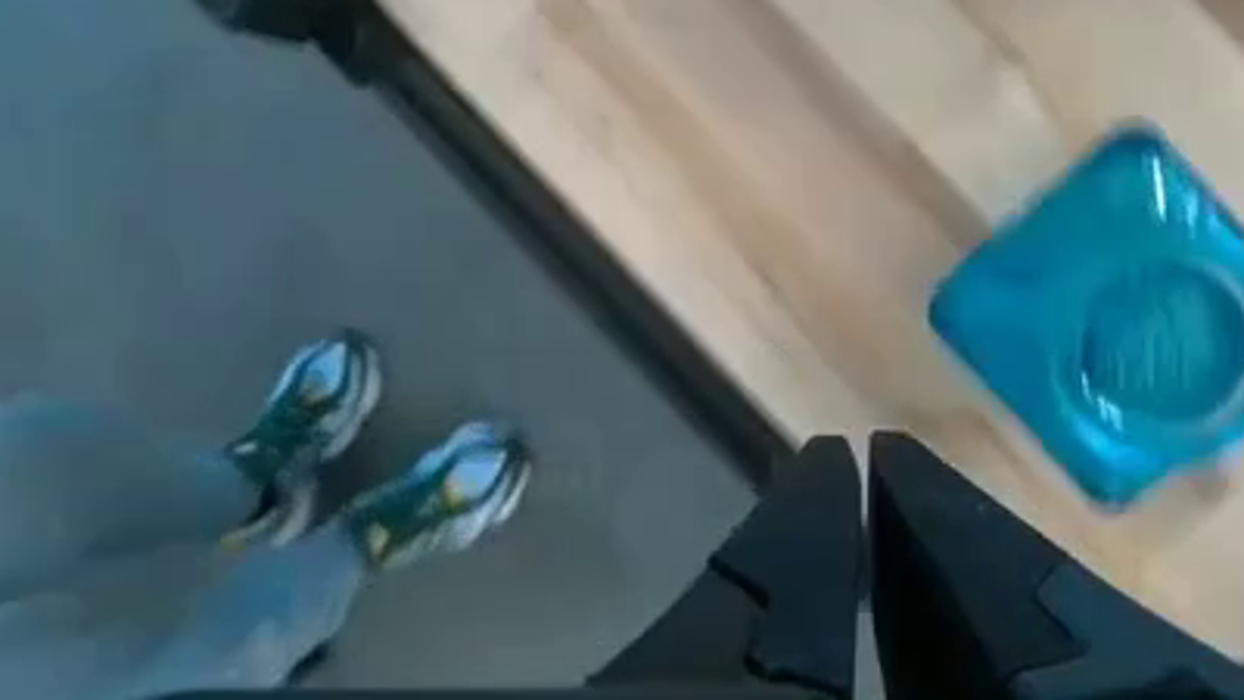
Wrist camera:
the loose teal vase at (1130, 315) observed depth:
20.6 centimeters
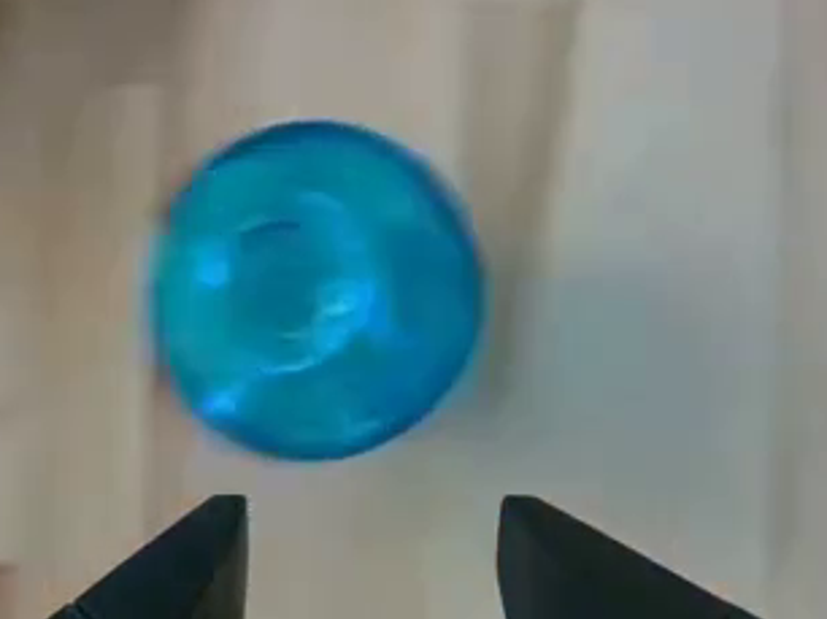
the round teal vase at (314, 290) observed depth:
16.1 centimeters
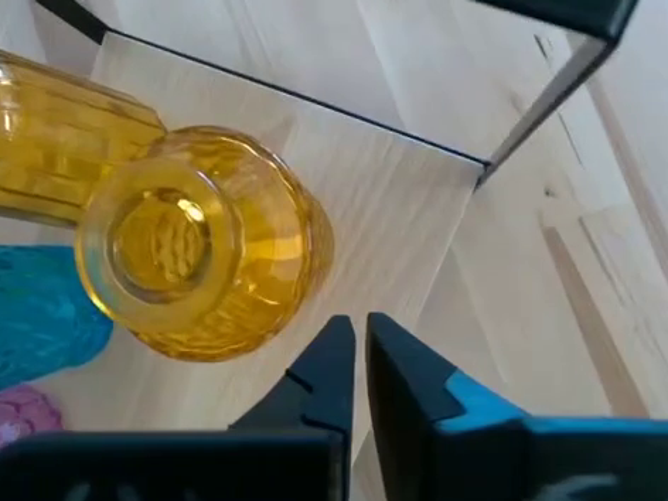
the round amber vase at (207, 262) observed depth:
11.9 centimeters
